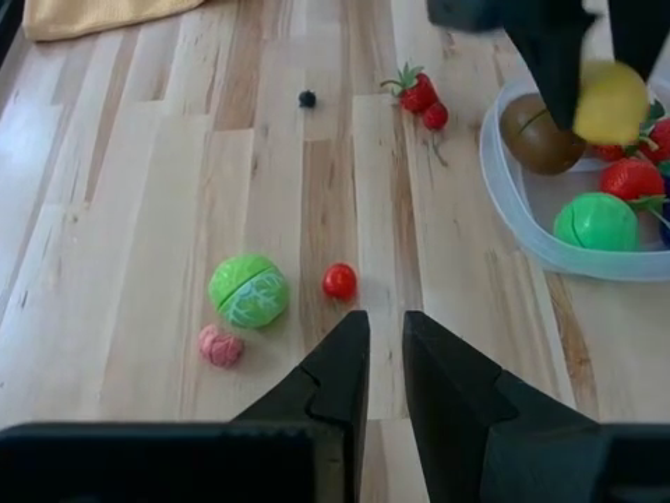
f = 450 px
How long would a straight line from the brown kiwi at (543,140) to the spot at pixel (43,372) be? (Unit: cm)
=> 37.7
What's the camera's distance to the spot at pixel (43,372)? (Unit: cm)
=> 31.0
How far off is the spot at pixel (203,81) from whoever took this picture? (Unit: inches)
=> 16.8
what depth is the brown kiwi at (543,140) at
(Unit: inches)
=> 12.2
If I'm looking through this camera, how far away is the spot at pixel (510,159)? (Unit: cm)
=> 34.8
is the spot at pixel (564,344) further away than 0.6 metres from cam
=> no
